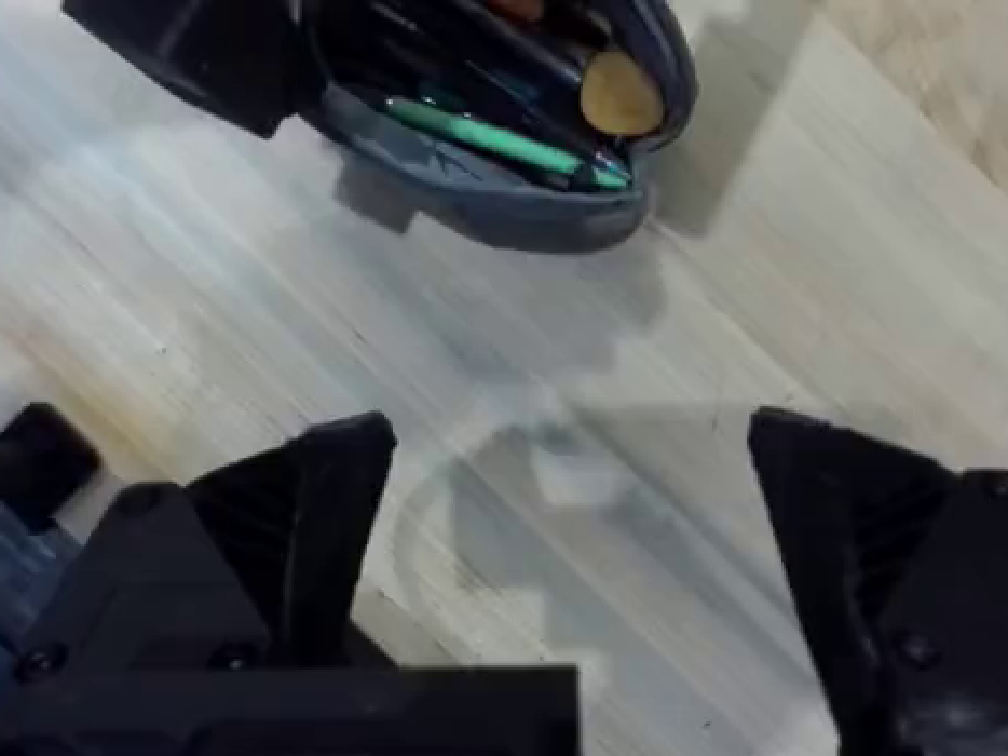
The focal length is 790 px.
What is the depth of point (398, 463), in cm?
39.6
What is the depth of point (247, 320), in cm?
39.5
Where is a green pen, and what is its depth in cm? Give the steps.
Location: (467, 130)
Opposite edges: (384, 103), (628, 184)
Apparent span = sqrt((628 - 384)^2 + (184 - 103)^2) = 257 px
Actual span ≈ 11.7 cm
Depth = focal length * actual span / apparent span = 790 * 11.7 / 257 = 36.0 cm
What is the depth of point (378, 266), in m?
0.394
